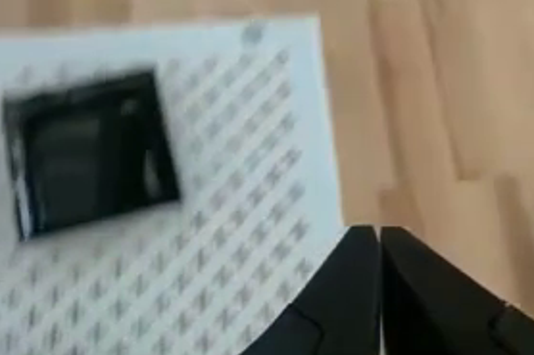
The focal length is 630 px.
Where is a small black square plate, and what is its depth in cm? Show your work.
Pixel: (91, 158)
Edges: (12, 169), (167, 138)
Apparent span = sqrt((167 - 12)^2 + (169 - 138)^2) = 158 px
True span ≈ 6.0 cm
Depth = focal length * true span / apparent span = 630 * 6.0 / 158 = 23.9 cm
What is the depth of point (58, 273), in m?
0.242
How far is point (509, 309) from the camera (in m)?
0.074
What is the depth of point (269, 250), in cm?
25.2
